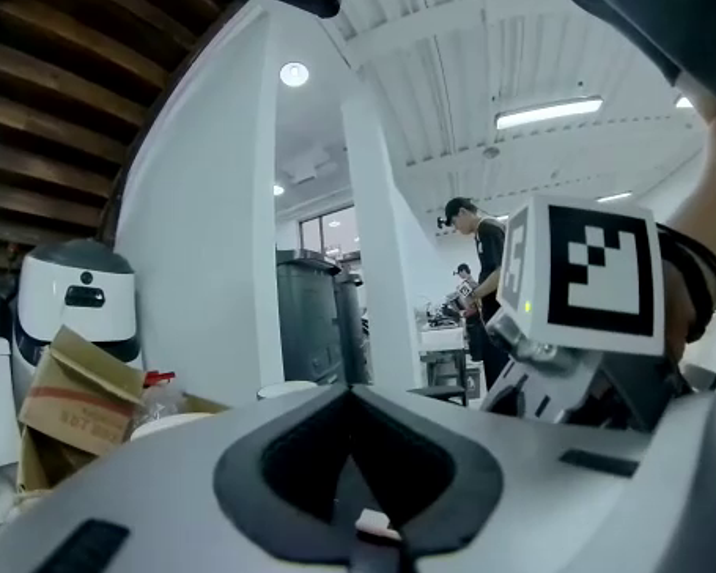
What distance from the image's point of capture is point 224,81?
2.725 feet

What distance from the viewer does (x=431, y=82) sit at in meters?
1.640

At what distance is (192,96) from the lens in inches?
38.35

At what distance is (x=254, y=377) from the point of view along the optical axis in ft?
1.956

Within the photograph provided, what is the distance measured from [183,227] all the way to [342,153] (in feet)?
15.236

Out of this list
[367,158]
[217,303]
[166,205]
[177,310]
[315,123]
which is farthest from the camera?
[315,123]

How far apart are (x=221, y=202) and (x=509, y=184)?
4492 millimetres

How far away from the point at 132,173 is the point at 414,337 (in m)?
2.428

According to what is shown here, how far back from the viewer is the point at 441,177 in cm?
331.2

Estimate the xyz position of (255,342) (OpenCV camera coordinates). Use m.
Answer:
(-0.273, 0.153, 0.599)

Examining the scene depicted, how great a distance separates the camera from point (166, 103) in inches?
42.92

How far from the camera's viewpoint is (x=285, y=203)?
581.3 centimetres

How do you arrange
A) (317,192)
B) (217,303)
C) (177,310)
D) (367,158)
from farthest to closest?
1. (317,192)
2. (367,158)
3. (177,310)
4. (217,303)

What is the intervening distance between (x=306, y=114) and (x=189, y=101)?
3.090 meters

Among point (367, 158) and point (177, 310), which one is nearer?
point (177, 310)

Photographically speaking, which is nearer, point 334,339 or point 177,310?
point 177,310

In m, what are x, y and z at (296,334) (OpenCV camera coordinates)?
(-0.250, 0.200, 0.951)

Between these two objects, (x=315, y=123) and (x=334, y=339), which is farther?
(x=315, y=123)

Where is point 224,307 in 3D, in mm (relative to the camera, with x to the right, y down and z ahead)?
(-406, 69, 661)

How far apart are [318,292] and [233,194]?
1.924 feet

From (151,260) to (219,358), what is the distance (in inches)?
29.33

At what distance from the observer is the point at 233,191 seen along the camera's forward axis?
684 mm

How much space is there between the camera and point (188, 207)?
2.659ft
